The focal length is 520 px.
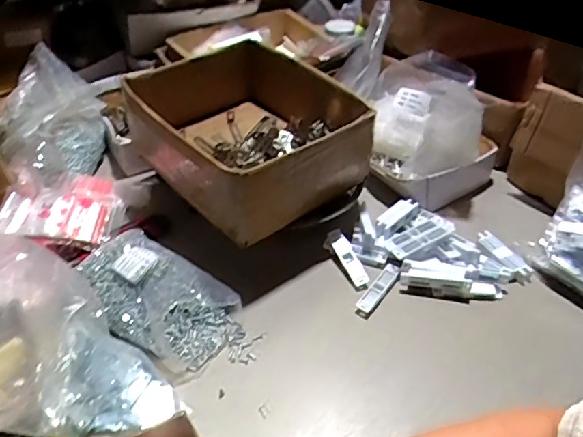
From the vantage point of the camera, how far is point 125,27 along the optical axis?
3.195ft

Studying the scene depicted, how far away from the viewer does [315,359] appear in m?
0.640

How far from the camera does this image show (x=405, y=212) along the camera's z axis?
0.813 metres

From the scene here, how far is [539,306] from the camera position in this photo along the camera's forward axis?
0.719 metres

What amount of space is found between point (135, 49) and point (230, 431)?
760 mm

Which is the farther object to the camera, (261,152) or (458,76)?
(458,76)

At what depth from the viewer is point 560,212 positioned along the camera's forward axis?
2.456 ft

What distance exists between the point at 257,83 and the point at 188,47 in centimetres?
21.0

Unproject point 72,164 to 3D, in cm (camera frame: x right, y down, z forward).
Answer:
(-36.4, -9.0, 85.7)

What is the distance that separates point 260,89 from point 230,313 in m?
0.403

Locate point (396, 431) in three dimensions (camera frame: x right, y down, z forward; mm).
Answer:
(117, 237, 573)

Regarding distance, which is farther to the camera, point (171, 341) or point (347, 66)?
point (347, 66)

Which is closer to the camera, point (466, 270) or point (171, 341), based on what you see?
point (171, 341)

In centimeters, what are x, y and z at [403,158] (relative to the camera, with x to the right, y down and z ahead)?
(19.5, -10.4, 89.6)

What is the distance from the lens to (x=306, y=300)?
2.312 ft

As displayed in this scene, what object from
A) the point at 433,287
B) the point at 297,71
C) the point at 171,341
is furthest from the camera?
the point at 297,71

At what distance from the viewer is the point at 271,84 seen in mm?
857

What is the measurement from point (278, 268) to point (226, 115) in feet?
0.903

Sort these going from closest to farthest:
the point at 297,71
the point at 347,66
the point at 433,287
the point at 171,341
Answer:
the point at 171,341 → the point at 433,287 → the point at 297,71 → the point at 347,66

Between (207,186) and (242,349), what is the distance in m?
0.209

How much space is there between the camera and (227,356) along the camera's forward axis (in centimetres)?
64.0

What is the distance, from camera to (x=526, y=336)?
2.318ft

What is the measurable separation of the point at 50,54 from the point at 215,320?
0.546 meters
